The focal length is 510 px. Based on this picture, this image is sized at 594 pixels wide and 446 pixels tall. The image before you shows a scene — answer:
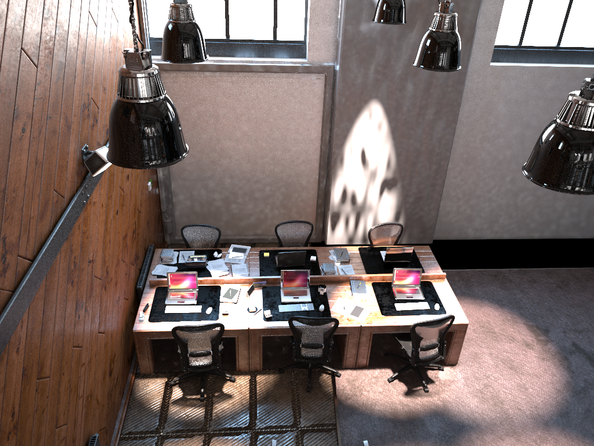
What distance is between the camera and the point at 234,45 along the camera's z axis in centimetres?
758

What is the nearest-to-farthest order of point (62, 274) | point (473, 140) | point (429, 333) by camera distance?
point (62, 274)
point (429, 333)
point (473, 140)

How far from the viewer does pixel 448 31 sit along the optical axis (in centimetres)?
464

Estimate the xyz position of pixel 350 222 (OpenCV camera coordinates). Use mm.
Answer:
(909, -15, 8719)

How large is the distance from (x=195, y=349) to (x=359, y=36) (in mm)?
4719

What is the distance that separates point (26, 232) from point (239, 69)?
4.74 metres

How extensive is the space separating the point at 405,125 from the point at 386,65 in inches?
38.6

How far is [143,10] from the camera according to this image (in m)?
7.00

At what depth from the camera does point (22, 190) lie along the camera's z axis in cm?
345

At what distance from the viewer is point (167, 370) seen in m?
6.53

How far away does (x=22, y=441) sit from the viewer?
11.3ft

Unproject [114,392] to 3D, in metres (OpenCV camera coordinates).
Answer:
(-2.02, 1.88, 5.69)

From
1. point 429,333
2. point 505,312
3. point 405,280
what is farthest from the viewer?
point 505,312

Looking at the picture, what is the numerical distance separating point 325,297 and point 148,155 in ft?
14.4

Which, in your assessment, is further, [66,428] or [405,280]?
[405,280]

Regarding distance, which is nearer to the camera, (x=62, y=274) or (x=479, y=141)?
(x=62, y=274)

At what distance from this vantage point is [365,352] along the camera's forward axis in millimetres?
6553

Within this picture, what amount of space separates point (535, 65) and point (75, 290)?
7.24 metres

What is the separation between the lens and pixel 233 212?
8.83 metres

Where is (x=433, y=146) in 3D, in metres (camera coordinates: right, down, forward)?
(2.14, -1.21, 8.10)

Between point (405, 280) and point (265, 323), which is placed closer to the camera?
point (265, 323)

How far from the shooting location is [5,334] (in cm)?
311

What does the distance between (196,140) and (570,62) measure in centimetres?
601
